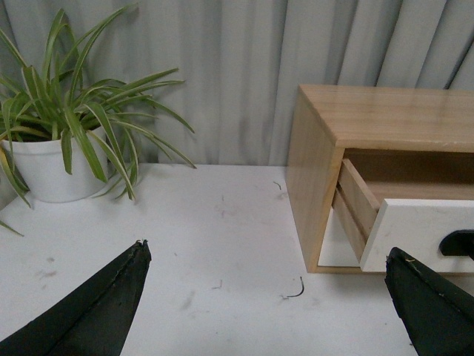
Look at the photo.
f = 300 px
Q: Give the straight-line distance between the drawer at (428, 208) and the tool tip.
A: 8.0 in
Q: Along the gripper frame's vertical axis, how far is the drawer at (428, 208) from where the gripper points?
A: down by 2.7 in
